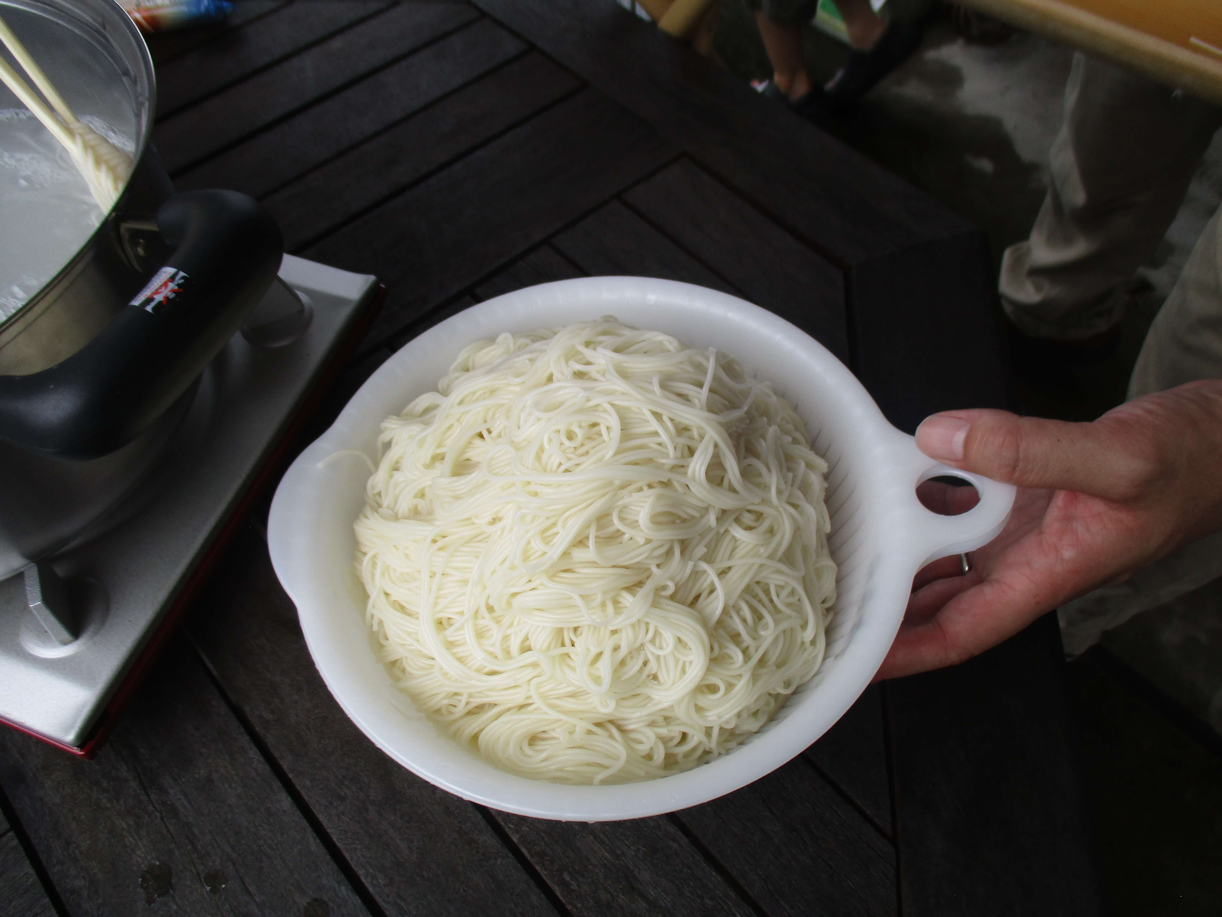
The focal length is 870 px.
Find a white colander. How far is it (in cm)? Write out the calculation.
Pixel: (854, 540)
Edges: (280, 577), (1013, 492)
Apparent size = √((1013 − 280)² + (577 − 492)²) = 738 px
True size ≈ 31.8 cm
Depth = focal length × true size ÷ apparent size = 870 × 31.8 ÷ 738 = 37.5 cm
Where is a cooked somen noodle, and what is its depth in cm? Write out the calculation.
Pixel: (598, 553)
Edges: (367, 509), (832, 601)
Apparent size = √((832 − 367)² + (601 − 509)²) = 474 px
True size ≈ 20.3 cm
Depth = focal length × true size ÷ apparent size = 870 × 20.3 ÷ 474 = 37.3 cm
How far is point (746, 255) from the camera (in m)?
0.53
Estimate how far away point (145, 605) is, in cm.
39.3
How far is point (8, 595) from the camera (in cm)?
38.8
